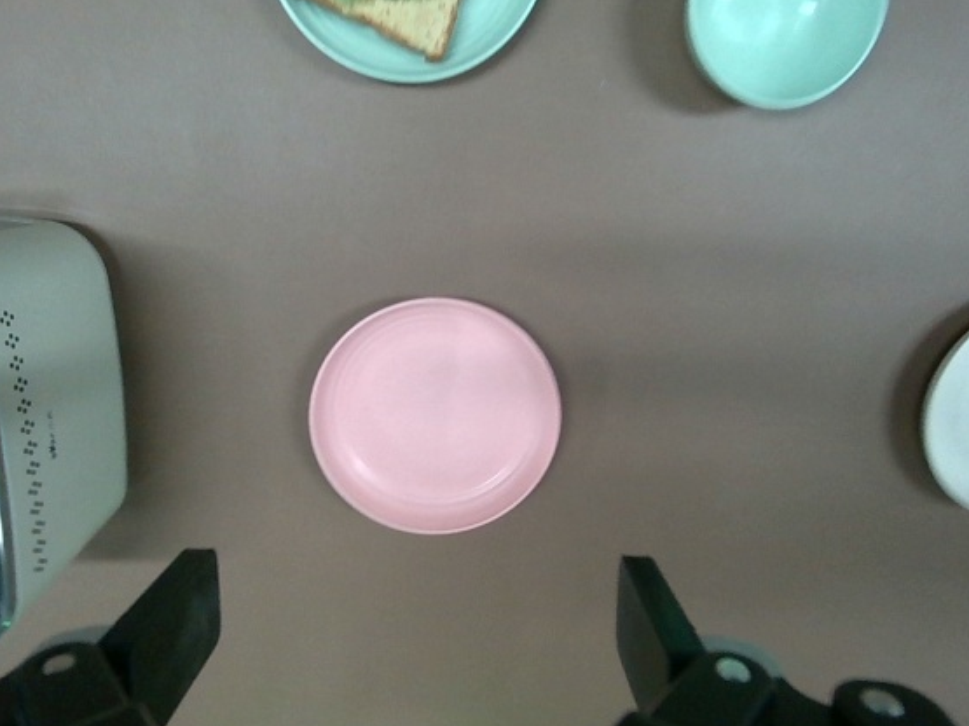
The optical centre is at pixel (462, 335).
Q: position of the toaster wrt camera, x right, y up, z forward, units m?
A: [-0.260, -0.066, 0.388]
